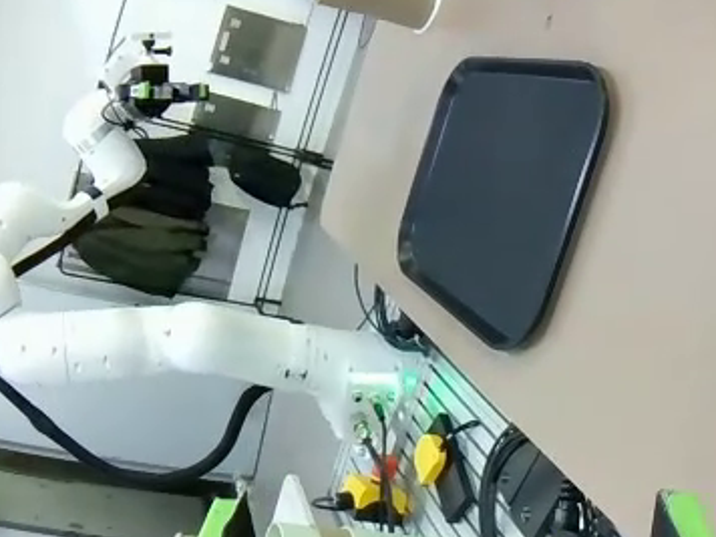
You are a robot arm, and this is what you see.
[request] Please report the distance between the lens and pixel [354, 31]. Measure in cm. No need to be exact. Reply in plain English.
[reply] 447 centimeters or so.
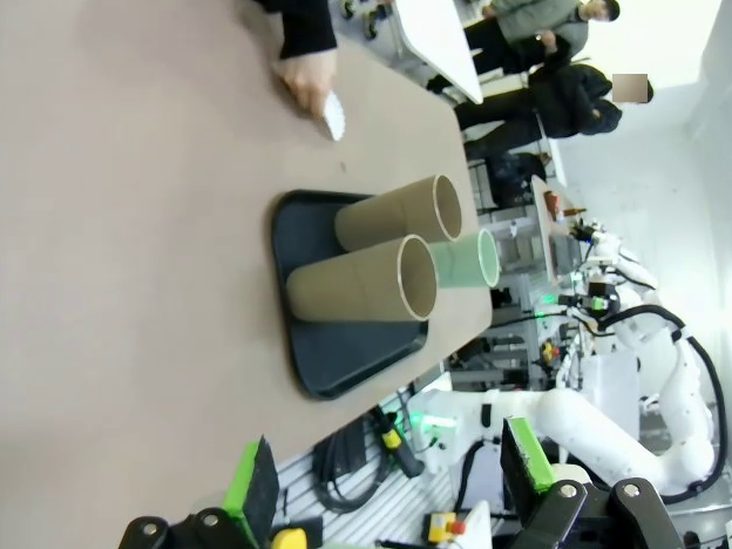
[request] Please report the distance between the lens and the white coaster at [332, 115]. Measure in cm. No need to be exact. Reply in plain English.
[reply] 60 centimeters or so.
